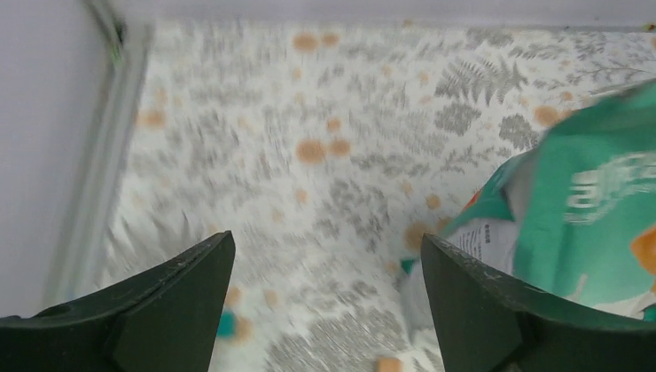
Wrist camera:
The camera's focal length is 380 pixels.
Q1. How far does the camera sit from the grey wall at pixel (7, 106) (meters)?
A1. It's about 0.423 meters away.

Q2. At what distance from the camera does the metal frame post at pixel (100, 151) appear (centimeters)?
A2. Somewhere near 51.9 centimeters.

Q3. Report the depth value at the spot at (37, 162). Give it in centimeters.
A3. Approximately 46.7 centimeters.

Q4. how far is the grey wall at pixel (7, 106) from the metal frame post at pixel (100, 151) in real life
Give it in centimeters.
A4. Around 11.4 centimeters.

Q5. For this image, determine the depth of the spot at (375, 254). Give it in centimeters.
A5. 46.0 centimeters or so.

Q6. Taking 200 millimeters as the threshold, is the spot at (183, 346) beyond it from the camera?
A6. no

